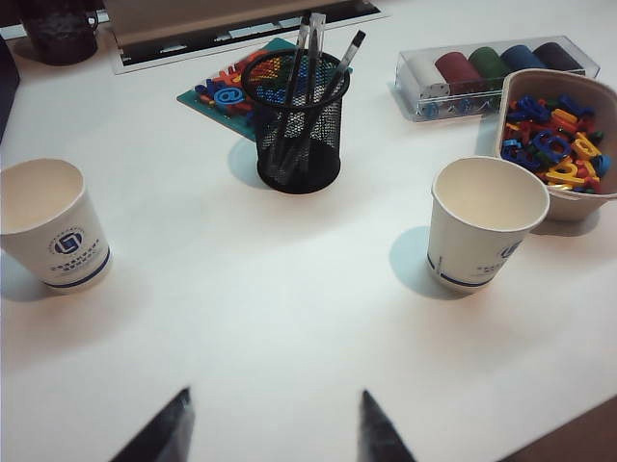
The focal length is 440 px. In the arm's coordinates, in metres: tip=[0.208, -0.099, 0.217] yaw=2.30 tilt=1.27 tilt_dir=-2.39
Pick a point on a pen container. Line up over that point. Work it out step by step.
Pen container: pixel (300, 122)
Where the gripper would land: below the picture
Offset right in the picture: about -0.014 m
Offset up in the picture: about 0.268 m
Picture right, in the arm's axes = (cos(yaw), sin(yaw)) = (cos(2.30), sin(2.30)) = (-0.666, 0.746)
Picture up, in the arm's axes = (-sin(yaw), cos(yaw)) = (-0.746, -0.666)
Move = offset right * picture right + offset up * picture up = -0.014 * (-0.666, 0.746) + 0.268 * (-0.746, -0.666) = (-0.191, -0.189) m
Goal = tip + move = (0.208, -0.099) + (-0.191, -0.189) = (0.017, -0.288) m
Distance to move = sqrt((-0.191)^2 + (-0.189)^2) = 0.269 m
Lined up to begin with (within 0.02 m)? 0.269 >= 0.02, so no
